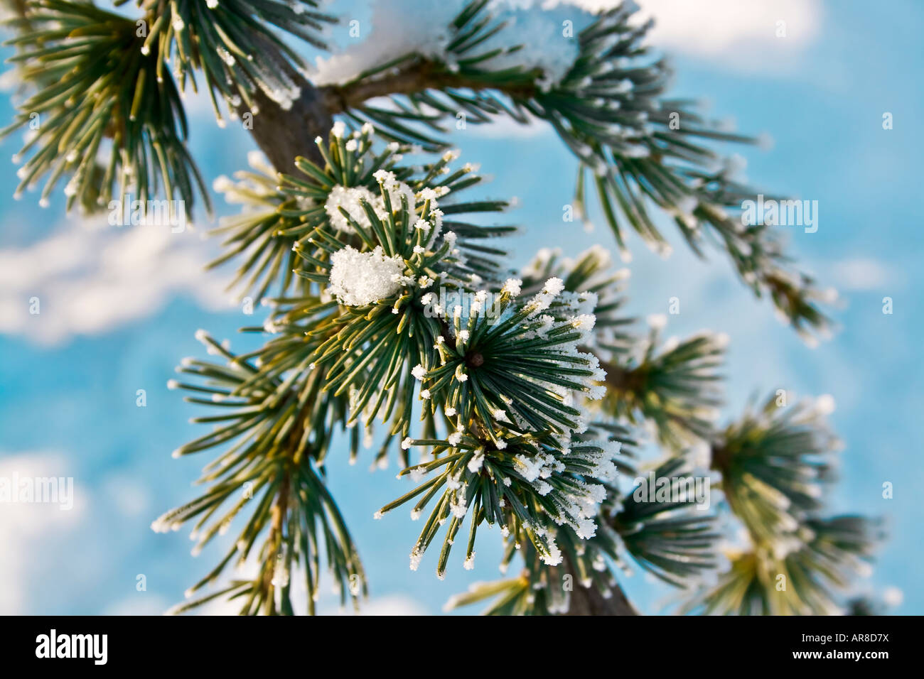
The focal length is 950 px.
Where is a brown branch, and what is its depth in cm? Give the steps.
Position in the image: (410, 85)
Endpoints: (322, 91), (530, 83)
Size in pixels = sqrt((530 - 322)^2 + (91 - 83)^2) = 208 px
Real size ≈ 5.0 cm
Depth = focal length * real size / size in pixels = 950 * 5.0 / 208 = 22.8 cm
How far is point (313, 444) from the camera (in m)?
0.215
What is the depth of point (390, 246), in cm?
17.2
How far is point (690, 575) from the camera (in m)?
0.216
